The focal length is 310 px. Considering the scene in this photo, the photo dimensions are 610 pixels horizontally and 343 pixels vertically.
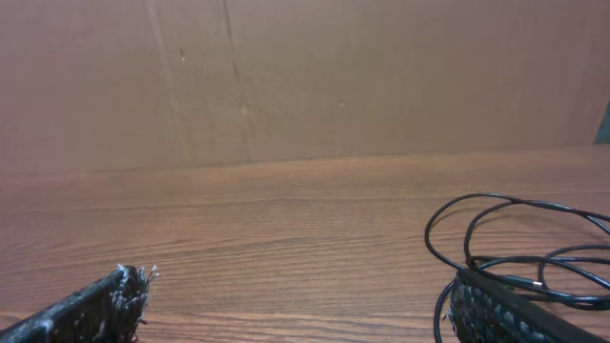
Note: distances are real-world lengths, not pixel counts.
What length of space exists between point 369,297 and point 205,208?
0.997 ft

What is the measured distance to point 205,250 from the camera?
1.332 feet

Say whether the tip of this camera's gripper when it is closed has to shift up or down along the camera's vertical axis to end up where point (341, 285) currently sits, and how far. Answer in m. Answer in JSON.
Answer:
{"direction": "down", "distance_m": 0.089}

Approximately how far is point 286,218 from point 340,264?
0.408 ft

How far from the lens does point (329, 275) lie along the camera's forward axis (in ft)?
1.131

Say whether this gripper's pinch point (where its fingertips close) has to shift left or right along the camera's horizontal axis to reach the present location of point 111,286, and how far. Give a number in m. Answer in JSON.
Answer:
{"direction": "left", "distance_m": 0.050}

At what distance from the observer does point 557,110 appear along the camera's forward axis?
22.15 inches

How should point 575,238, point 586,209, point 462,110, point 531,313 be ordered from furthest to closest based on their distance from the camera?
point 462,110
point 586,209
point 575,238
point 531,313

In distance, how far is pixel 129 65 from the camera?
1.947 feet

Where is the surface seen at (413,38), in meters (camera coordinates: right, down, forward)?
(0.192, -0.228, 0.532)

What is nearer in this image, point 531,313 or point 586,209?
point 531,313

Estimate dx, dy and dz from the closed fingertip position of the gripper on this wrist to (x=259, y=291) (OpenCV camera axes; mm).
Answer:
(-46, 96, 239)

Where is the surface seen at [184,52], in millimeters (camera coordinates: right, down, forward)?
(-220, -219, 576)

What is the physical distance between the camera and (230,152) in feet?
2.146

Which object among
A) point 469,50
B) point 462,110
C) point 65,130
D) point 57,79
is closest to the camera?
point 469,50

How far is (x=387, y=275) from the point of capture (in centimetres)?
33.5

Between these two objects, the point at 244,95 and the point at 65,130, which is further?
the point at 65,130

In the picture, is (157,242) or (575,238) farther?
(157,242)

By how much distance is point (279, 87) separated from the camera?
0.588m

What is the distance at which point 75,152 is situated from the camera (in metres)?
0.686

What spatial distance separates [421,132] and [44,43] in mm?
750

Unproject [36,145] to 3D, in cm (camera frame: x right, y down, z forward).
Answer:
(-59.6, -5.5, 68.7)

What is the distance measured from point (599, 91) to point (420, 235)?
46.2 centimetres

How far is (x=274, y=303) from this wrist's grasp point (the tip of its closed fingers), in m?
0.246

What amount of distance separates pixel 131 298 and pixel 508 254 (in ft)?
1.266

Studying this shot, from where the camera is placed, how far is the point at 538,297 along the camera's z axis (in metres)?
0.291

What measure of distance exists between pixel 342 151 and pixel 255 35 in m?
0.274
